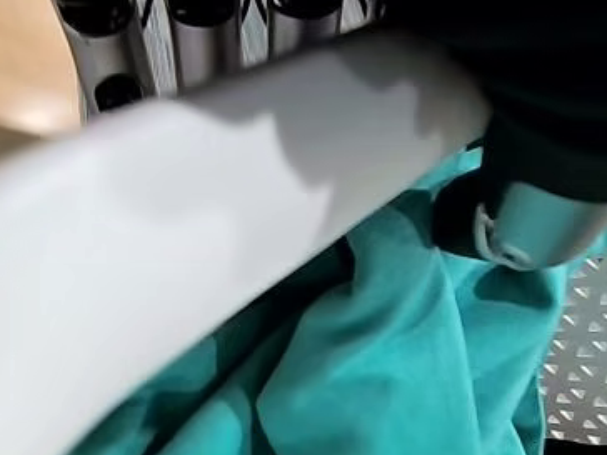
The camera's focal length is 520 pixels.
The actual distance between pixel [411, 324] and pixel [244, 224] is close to 53 millimeters.
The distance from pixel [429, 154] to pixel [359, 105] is 19 millimeters.
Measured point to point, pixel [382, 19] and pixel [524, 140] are 30 millimeters apart.
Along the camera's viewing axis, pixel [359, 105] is 73 millimeters out.
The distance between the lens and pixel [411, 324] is 110 millimeters.
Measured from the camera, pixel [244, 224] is 70 millimeters away.
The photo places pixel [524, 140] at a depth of 83 millimeters.
